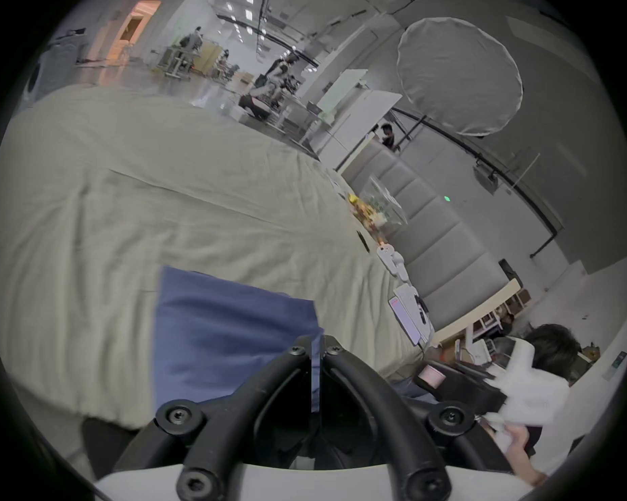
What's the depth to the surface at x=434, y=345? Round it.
The camera is 62 cm from the surface at x=434, y=345.

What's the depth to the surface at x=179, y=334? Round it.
The camera is 16 cm from the surface at x=179, y=334.

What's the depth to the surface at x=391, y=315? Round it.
The camera is 50 cm from the surface at x=391, y=315.

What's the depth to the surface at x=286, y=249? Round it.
The camera is 41 cm from the surface at x=286, y=249.

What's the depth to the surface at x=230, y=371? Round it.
The camera is 17 cm from the surface at x=230, y=371.

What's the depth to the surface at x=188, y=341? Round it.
The camera is 16 cm from the surface at x=188, y=341.

